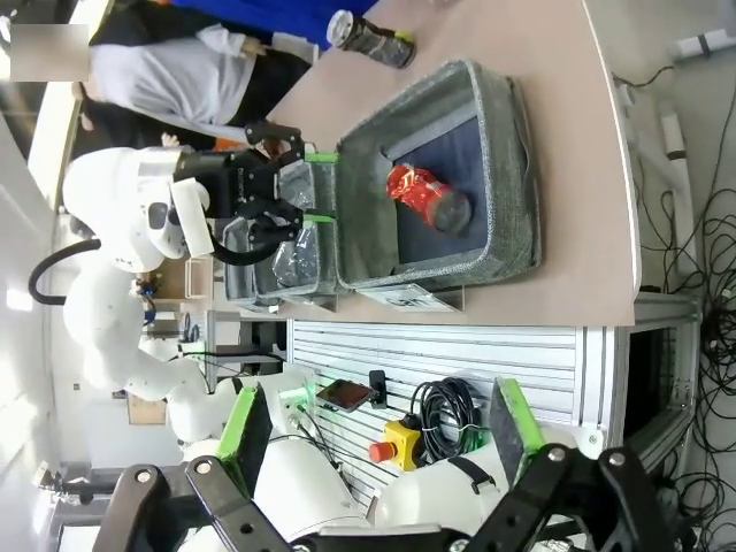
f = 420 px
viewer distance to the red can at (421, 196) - 49.9 centimetres.
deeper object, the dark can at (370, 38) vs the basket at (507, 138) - The dark can.
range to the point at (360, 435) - 94.3 centimetres.
